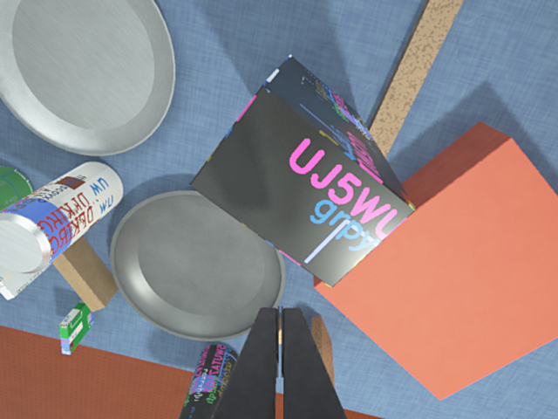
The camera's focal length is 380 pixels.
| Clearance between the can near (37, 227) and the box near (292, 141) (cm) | 16 centimetres |
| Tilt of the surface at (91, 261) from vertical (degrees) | 0° |
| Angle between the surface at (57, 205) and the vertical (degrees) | 0° |
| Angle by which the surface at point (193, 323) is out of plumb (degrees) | 57° |
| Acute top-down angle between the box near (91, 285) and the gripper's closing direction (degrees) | 64° |
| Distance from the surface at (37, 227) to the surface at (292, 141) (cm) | 23 centimetres |
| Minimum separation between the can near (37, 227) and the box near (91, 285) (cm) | 4 centimetres |
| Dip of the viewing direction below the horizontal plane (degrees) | 65° |
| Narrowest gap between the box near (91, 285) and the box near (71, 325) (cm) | 3 centimetres |
